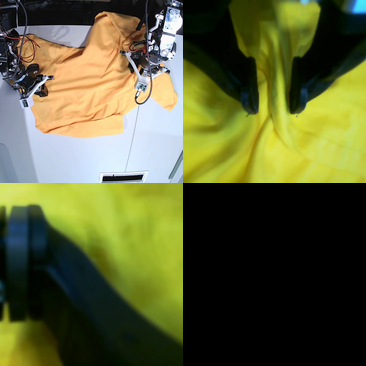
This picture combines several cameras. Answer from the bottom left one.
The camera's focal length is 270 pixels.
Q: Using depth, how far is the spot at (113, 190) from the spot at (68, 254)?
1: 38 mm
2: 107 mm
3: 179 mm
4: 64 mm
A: 4
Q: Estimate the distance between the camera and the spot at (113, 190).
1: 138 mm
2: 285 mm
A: 1
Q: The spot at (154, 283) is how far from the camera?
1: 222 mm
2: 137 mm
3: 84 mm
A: 2
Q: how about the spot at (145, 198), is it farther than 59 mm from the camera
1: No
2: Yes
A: 2
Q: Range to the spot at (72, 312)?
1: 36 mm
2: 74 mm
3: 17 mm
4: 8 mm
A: 2
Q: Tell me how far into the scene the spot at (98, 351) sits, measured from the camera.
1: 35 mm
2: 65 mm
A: 2
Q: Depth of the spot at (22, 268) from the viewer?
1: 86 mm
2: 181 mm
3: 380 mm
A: 1
